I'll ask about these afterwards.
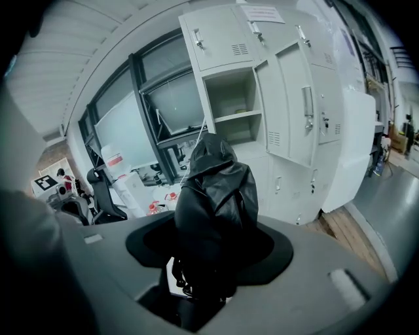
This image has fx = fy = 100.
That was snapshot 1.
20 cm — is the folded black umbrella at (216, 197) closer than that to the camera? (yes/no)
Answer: yes
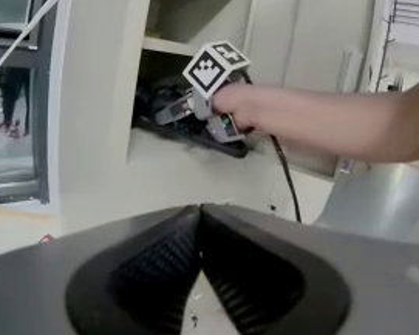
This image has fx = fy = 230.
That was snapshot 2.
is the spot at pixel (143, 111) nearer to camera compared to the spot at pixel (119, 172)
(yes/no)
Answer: no
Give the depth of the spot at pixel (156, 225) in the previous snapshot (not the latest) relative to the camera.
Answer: 6.6 cm, roughly.
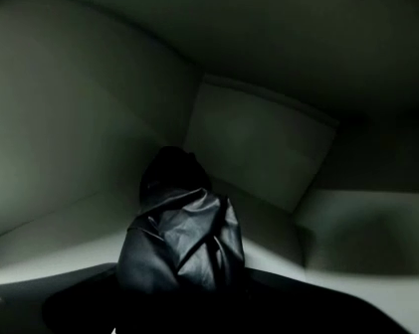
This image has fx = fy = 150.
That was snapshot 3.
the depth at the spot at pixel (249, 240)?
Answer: Estimated at 19.4 cm.
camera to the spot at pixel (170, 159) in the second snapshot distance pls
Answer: Somewhere near 44.1 cm.
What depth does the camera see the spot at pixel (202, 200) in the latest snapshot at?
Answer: 10.3 cm, roughly.
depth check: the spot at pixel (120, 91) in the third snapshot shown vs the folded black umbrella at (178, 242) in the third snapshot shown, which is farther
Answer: The spot at pixel (120, 91) in the third snapshot shown is farther.
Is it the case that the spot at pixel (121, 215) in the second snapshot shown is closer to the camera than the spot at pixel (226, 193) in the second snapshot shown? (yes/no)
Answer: yes
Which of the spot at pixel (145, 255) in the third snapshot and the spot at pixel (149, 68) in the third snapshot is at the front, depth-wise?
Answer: The spot at pixel (145, 255) in the third snapshot is closer to the camera.
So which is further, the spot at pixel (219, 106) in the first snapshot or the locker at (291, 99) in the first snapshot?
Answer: The spot at pixel (219, 106) in the first snapshot is farther.
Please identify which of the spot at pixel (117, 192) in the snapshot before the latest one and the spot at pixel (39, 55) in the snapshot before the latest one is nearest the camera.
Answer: Looks like the spot at pixel (117, 192) in the snapshot before the latest one.
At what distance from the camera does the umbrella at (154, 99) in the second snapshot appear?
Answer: 44.3 cm from the camera.
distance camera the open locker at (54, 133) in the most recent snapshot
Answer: The depth is 8.9 cm.
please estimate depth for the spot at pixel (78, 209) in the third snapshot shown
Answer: The camera is 12.2 cm from the spot at pixel (78, 209) in the third snapshot shown.
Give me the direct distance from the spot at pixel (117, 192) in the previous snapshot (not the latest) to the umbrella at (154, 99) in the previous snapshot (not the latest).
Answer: roughly 19.3 cm
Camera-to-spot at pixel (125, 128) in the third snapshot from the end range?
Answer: Close to 136.1 cm.
